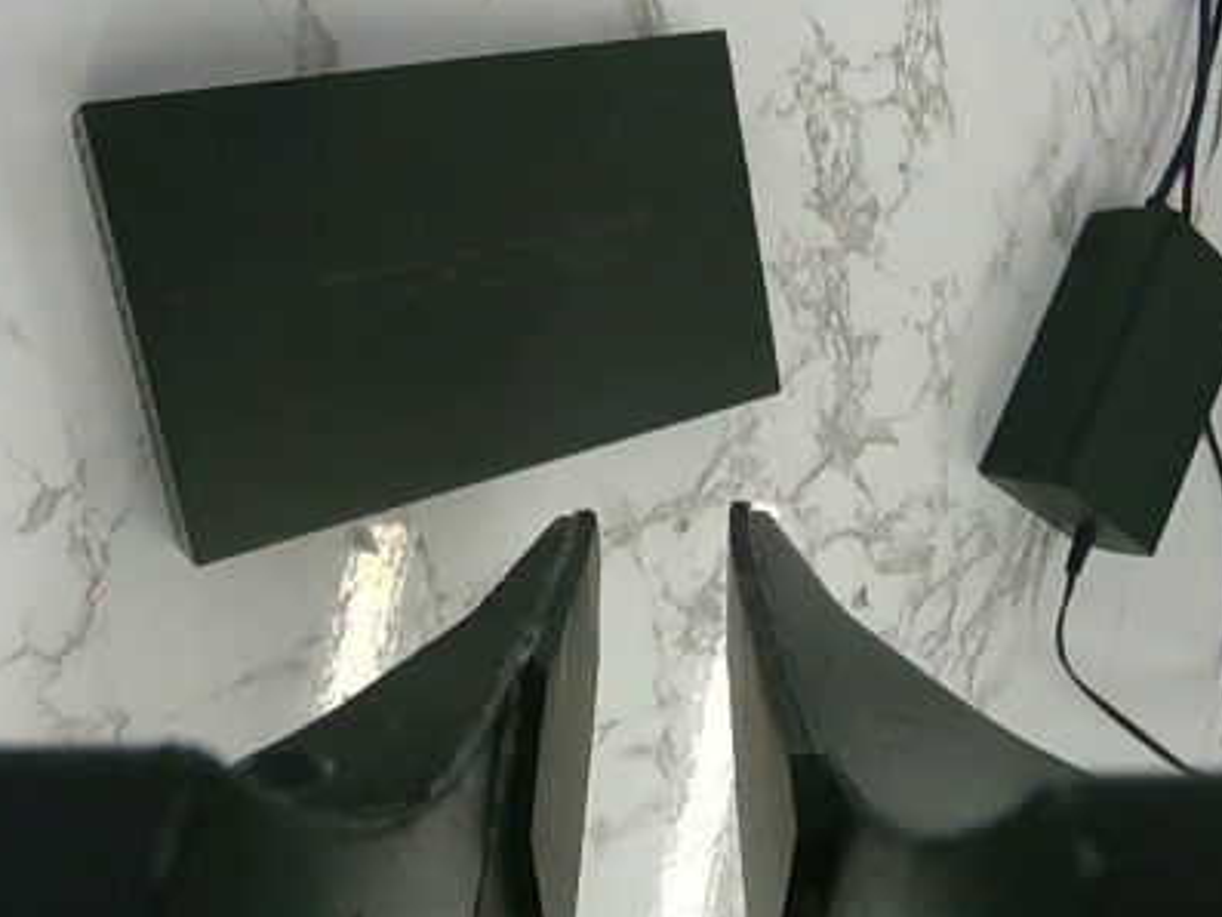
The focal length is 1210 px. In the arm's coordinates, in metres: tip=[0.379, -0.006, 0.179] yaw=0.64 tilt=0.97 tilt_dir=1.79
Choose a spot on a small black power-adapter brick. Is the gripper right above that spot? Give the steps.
Small black power-adapter brick: at (1128, 361)
Spot straight below the gripper: (342, 461)
Error right in the image ≈ 0.253 m
Error up in the image ≈ 0.021 m
Image right, in the arm's axes = (cos(yaw), sin(yaw)) = (cos(0.64), sin(0.64)) = (0.802, 0.597)
Image up, in the arm's axes = (-sin(yaw), cos(yaw)) = (-0.597, 0.802)
Move = error right × image right + error up × image up = 0.253 × (0.802, 0.597) + 0.021 × (-0.597, 0.802) = (0.190, 0.168) m
Goal = tip + move = (0.379, -0.006) + (0.190, 0.168) = (0.569, 0.162) m
Distance to move = √(0.190² + 0.168²) = 0.254 m
Lined up (within 0.02 m)? 0.254 ≥ 0.02, so no
